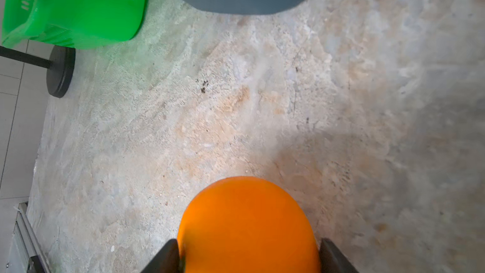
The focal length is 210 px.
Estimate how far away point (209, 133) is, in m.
0.186
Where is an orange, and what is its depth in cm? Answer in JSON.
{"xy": [246, 236], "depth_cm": 7.9}
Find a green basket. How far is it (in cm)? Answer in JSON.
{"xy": [74, 4], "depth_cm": 21.3}
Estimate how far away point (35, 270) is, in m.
0.394
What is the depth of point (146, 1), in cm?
27.9
